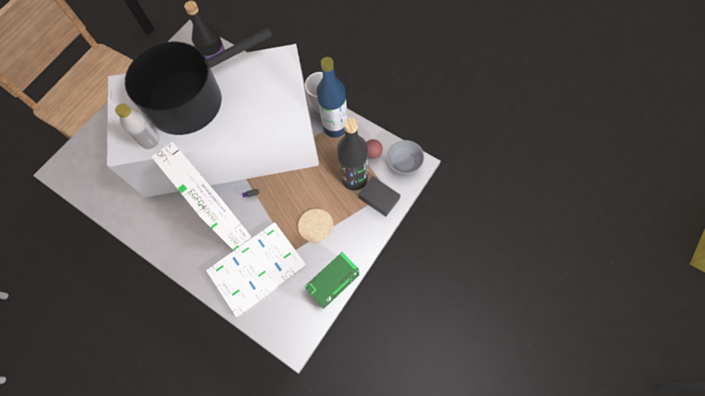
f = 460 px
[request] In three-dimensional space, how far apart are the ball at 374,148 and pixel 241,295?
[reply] Approximately 53 centimetres.
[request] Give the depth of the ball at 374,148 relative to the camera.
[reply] Approximately 130 centimetres.
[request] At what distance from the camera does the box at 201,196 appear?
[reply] 101 centimetres.
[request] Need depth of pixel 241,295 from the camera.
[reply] Maybe 120 centimetres.
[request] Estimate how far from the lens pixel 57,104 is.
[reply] I'd estimate 202 centimetres.
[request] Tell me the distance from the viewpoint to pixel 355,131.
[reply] Estimated at 106 centimetres.
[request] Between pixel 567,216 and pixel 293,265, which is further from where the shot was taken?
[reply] Pixel 567,216, it's more distant.
